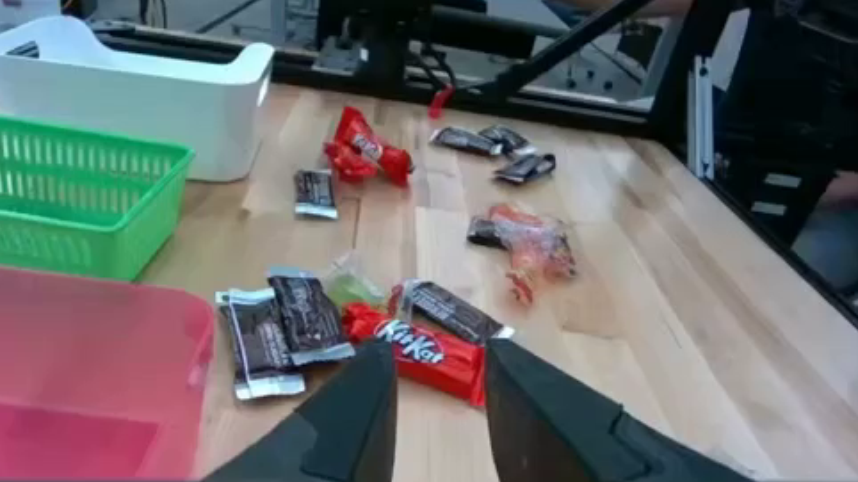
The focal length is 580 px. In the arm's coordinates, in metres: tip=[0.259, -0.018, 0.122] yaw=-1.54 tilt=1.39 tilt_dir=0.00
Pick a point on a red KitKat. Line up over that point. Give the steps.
Red KitKat: pixel (419, 345)
Where the gripper would land: below the image
Offset right in the image ~ 0.023 m
Offset up in the image ~ 0.149 m
Image right, in the arm's axes = (cos(yaw), sin(yaw)) = (cos(-1.54), sin(-1.54)) = (0.031, -1.000)
Image up, in the arm's axes = (-sin(yaw), cos(yaw)) = (1.000, 0.031)
Move = offset right * image right + offset up * image up = 0.023 * (0.031, -1.000) + 0.149 * (1.000, 0.031) = (0.150, -0.018) m
Target = tip + move = (0.259, -0.018) + (0.150, -0.018) = (0.409, -0.036) m
Distance to move = sqrt(0.150**2 + (-0.018)**2) = 0.151 m
Lined up to begin with (within 0.02 m)? 0.151 >= 0.02, so no
